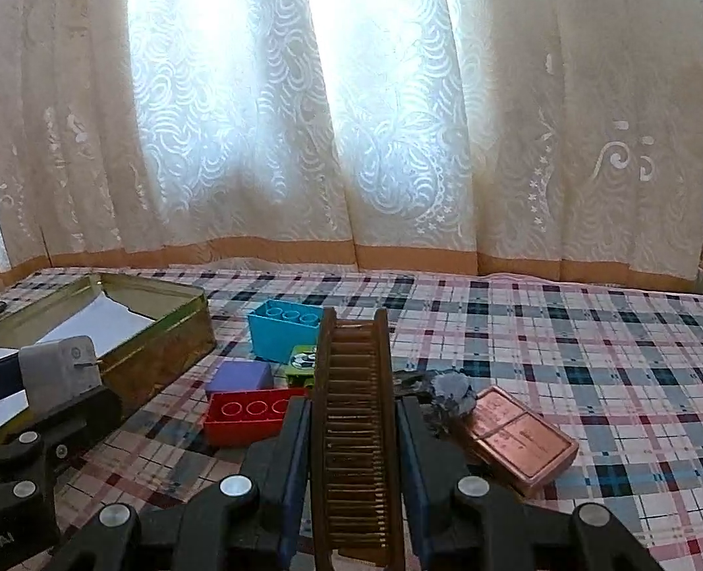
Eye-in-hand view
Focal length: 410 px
(1) Please give distance of the blue brick at (282, 336) from the plaid cloth at (641, 411).
Options: 10.8 inches | 23.2 inches | 7.3 inches | 15.8 inches
Solution: 10.8 inches
(2) Give me the depth of pixel (530, 404).
Options: 2.3 inches | 9.7 inches | 6.0 inches | 3.7 inches
Solution: 9.7 inches
(3) In terms of depth, which comes first from the camera: the red brick at (250, 415) or the purple block at (243, 377)?
Options: the red brick | the purple block
Solution: the red brick
(4) I need the actual distance from the purple block at (243, 377) to the copper case at (520, 438), not the on-screen one.
Options: 7.2 inches | 31.8 inches | 15.1 inches
Solution: 7.2 inches
(5) I want to know how far the copper case at (520, 438) is from the camera.
Options: 7.8 inches | 16.7 inches
Solution: 7.8 inches
(6) What's the additional depth of the plaid cloth at (641, 411) compared with the brown folding comb at (354, 431)?
Options: 19.1 inches | 4.6 inches | 39.1 inches | 9.4 inches
Solution: 4.6 inches
(7) Judging by depth only, is the blue brick at (282, 336) nearer to the viewer than pixel (169, 231)?
Options: No | Yes
Solution: Yes
(8) Tell me if pixel (496, 332) is nearer to the camera than 32 inches.
Options: No | Yes
Solution: Yes
